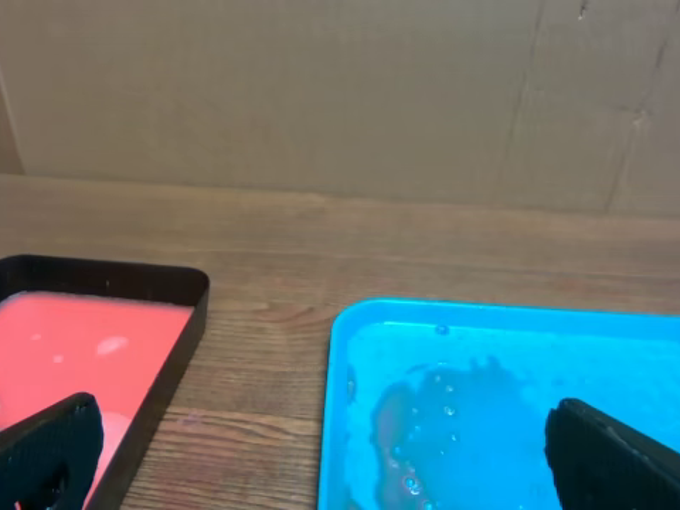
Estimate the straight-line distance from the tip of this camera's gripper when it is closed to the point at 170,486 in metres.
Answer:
0.20

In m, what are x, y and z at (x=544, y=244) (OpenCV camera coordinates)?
(0.231, -0.012, 0.526)

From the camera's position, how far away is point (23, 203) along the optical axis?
548 mm

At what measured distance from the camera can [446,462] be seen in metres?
0.27

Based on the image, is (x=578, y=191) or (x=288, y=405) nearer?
(x=288, y=405)

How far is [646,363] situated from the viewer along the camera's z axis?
35.9 cm

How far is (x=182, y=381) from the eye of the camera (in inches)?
12.58

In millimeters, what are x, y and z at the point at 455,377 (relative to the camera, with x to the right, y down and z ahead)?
(83, 89, 335)

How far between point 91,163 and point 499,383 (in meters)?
0.59

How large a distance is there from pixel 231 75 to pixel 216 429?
1.421 feet

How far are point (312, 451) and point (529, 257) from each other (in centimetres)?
33.1

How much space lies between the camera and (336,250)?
19.27 inches

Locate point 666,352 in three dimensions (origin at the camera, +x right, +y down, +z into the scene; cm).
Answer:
(26.0, 7.7, 37.2)

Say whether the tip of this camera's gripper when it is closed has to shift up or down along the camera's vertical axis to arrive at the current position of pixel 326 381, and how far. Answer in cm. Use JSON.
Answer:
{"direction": "down", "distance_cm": 5.0}

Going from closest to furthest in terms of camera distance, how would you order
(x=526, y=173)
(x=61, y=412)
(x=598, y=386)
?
(x=61, y=412) → (x=598, y=386) → (x=526, y=173)

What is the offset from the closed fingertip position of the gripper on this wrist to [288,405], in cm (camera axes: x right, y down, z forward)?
(-3.1, 6.7, 21.3)

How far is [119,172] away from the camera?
63.4cm

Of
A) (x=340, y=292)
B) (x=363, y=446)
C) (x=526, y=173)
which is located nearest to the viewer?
(x=363, y=446)

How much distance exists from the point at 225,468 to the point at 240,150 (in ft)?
1.43

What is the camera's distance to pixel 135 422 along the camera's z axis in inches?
9.74

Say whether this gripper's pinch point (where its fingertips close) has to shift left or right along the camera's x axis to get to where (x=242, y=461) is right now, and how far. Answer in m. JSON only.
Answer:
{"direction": "left", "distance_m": 0.054}

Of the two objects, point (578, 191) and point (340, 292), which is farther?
point (578, 191)

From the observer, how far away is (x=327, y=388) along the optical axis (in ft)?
0.98

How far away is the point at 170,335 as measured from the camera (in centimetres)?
35.0

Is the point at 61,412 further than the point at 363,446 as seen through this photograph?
No

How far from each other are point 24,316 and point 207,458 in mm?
206

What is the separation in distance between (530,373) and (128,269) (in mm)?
323
